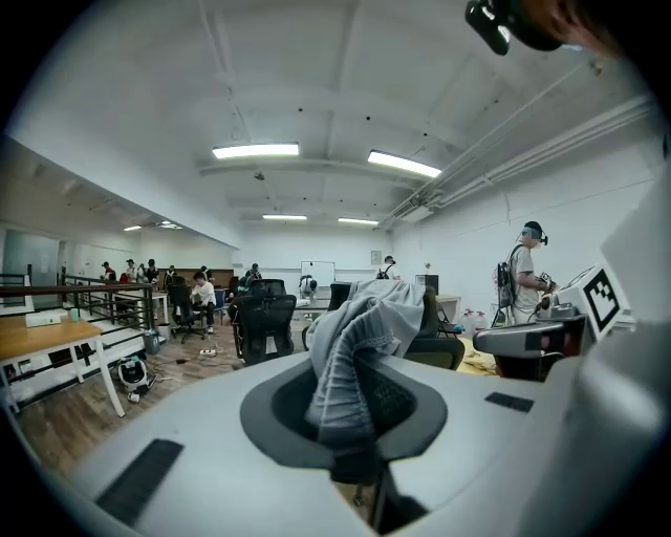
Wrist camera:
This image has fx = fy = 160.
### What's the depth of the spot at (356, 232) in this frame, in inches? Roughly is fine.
Roughly 220 in.

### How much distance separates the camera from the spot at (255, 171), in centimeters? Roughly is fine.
Its depth is about 305 cm.

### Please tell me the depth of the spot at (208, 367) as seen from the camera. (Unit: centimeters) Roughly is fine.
I'd say 149 cm.

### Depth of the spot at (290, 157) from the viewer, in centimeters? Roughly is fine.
Looks like 279 cm.

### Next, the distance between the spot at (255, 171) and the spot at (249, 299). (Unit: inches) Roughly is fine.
It comes to 130 in.

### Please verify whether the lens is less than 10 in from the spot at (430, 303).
Nope

